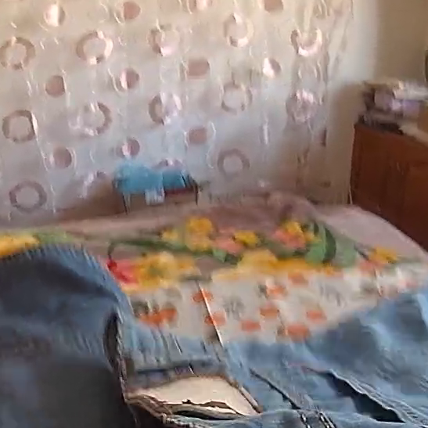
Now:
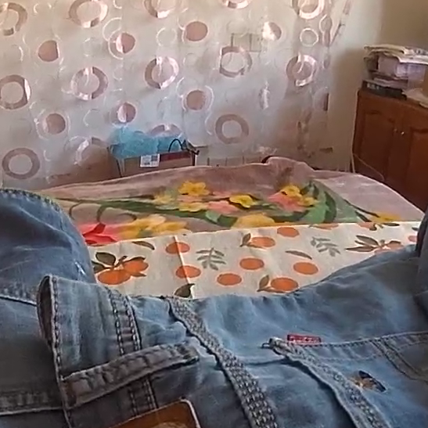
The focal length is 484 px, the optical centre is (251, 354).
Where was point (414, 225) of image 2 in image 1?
[412, 269]
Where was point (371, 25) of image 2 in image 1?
[367, 59]
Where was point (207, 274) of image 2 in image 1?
[231, 321]
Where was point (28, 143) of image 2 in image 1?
[35, 176]
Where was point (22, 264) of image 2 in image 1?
[78, 315]
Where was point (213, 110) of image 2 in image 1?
[215, 145]
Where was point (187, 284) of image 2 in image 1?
[214, 330]
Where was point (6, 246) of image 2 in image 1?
[59, 297]
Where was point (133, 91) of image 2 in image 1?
[137, 126]
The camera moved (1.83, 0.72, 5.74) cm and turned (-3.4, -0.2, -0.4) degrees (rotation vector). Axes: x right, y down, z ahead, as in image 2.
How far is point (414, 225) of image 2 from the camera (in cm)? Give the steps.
In image 1: (412, 269)
Lens distortion: too large to triangulate
Depth ≈ 48.4 cm
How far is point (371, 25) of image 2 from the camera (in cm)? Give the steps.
In image 1: (367, 59)
Lens distortion: too large to triangulate
Depth ≈ 182.1 cm
